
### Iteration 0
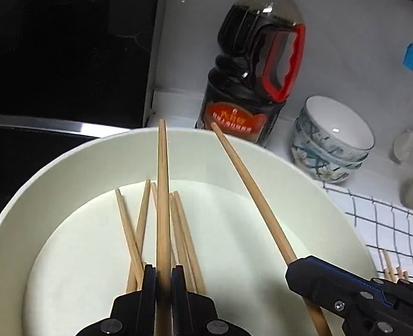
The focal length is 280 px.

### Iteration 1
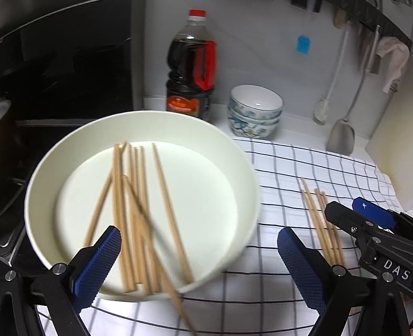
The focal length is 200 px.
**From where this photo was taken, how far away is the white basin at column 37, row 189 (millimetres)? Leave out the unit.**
184

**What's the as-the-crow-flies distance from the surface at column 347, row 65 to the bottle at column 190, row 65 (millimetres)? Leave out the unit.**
404

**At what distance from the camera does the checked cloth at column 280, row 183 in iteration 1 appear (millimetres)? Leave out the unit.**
348

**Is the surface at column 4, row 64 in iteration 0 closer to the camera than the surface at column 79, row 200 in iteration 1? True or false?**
false

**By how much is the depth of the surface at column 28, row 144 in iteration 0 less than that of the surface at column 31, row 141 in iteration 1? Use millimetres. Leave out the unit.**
50

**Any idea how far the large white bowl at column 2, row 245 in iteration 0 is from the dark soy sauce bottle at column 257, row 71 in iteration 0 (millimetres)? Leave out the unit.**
290

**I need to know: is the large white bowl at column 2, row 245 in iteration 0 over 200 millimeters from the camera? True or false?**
false

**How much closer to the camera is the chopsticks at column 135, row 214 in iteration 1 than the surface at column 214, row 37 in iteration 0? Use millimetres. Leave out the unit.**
130

